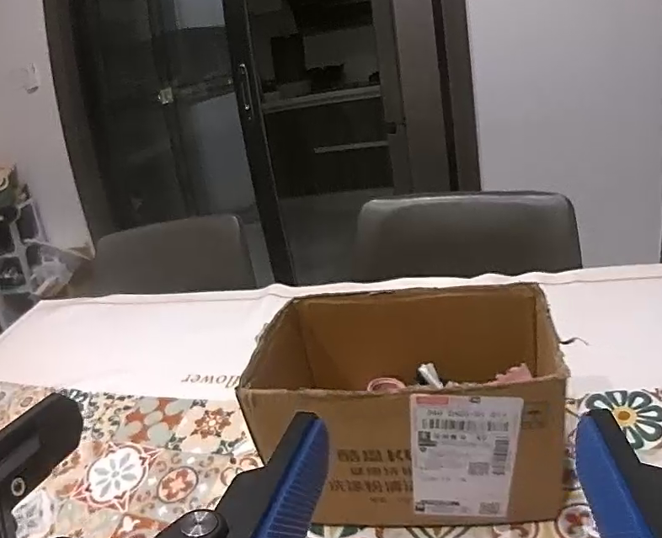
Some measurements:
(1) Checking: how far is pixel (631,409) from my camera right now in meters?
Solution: Approximately 0.44 m.
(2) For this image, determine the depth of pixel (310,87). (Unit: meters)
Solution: Approximately 3.73 m.
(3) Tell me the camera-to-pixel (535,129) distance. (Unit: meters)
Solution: Approximately 1.40 m.
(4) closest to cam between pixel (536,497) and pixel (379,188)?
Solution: Pixel (536,497).
